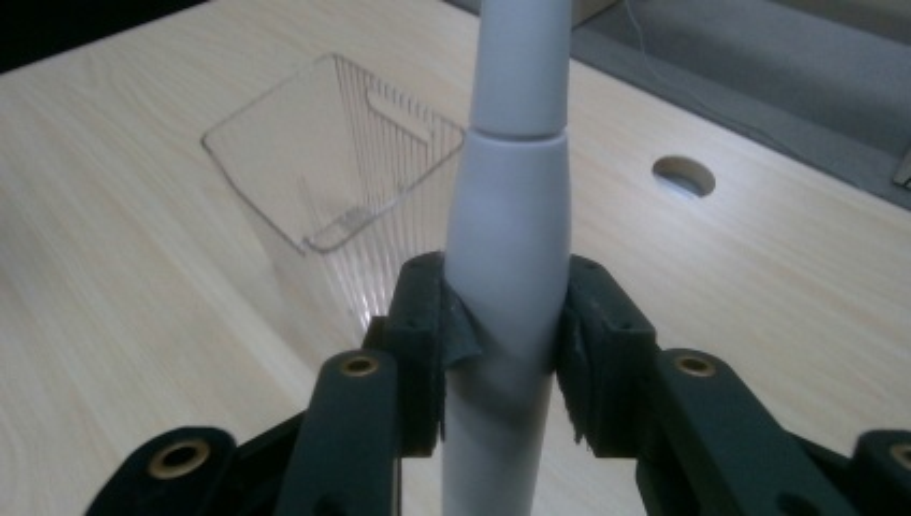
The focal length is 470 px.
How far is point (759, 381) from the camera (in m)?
0.274
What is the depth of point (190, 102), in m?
0.430
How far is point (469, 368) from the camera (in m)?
0.095
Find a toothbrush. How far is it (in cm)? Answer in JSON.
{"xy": [508, 239], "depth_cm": 8.3}
